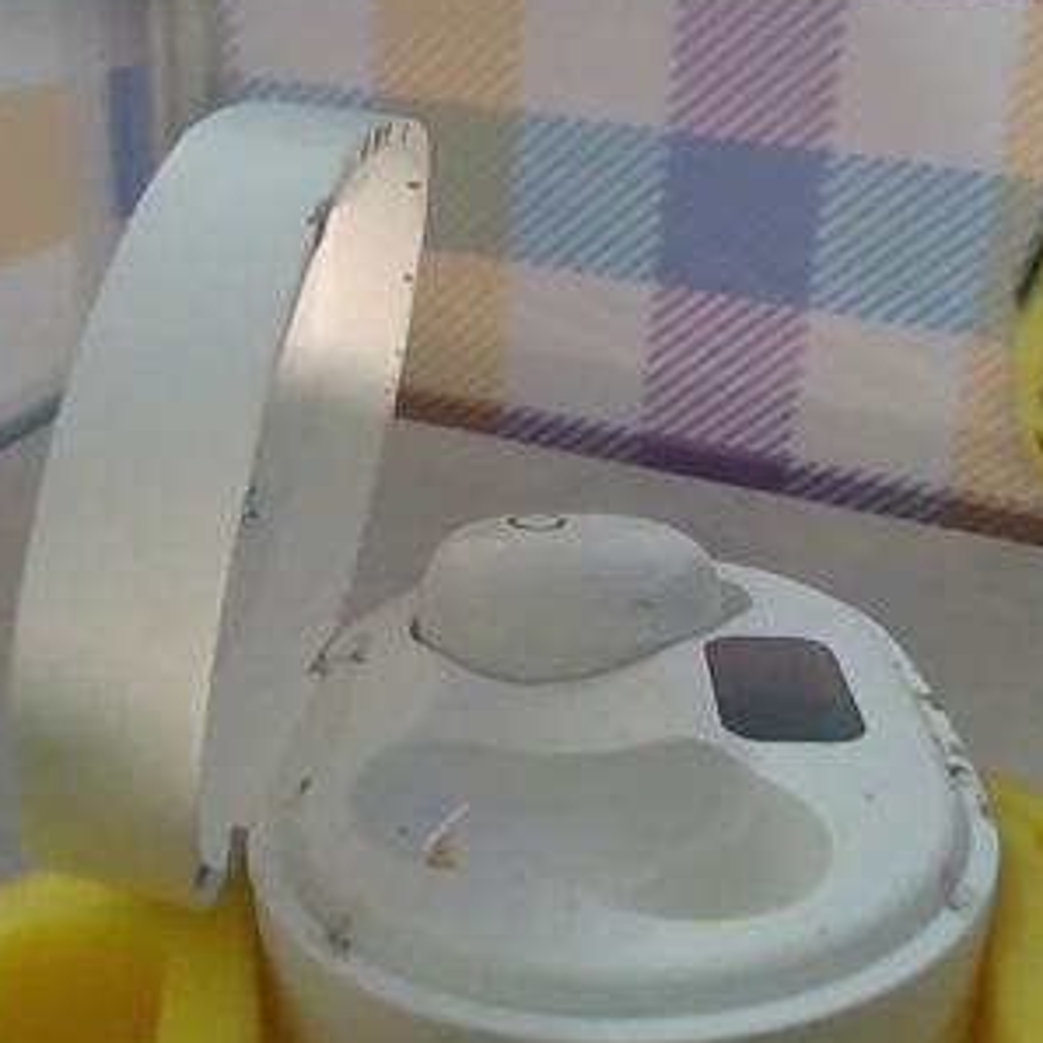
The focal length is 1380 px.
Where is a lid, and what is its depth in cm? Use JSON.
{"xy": [204, 495], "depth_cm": 5.3}
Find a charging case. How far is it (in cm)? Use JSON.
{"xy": [610, 834], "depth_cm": 6.9}
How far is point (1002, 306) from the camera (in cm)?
72.4
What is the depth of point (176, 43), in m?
0.79
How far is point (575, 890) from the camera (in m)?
0.06
